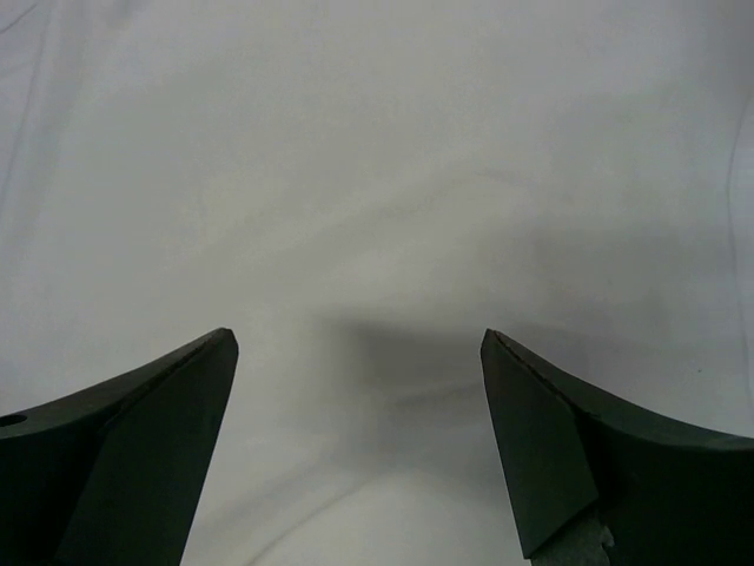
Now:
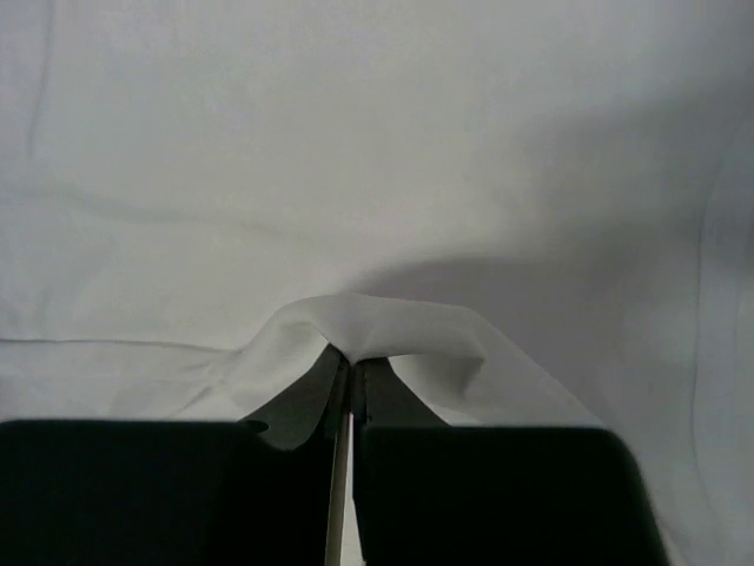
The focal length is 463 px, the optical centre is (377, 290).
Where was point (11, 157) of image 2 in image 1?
out of view
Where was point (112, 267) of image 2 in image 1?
[31, 84]
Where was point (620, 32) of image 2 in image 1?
out of view
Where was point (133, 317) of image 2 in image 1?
[44, 153]
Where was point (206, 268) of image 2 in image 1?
[152, 89]
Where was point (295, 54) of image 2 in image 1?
out of view
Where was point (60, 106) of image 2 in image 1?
out of view
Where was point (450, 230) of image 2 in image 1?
[443, 52]
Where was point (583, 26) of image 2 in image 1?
out of view
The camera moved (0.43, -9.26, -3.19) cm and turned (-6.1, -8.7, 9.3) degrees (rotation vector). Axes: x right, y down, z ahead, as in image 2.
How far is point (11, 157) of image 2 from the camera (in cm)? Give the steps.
In image 1: out of view, so can't triangulate
Estimated depth ≈ 29.0 cm
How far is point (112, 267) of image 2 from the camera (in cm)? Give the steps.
In image 1: (31, 84)
Lens distortion: small
Without the rotation = (31, 84) rotated by (6.1, 8.7, -9.3) degrees = (88, 98)
Shift in y = 98 - 267 = -169 px
Pixels from centre = 98 - 290 = -192 px
Depth = (focal length · move down - pixels from centre · move ahead) / shift = (463 · (-9.26) - (-192) · (-3.19)) / (-169) = (-4287.38 - 612.48) / (-169) = -4899.86 / (-169) = 29.0 cm
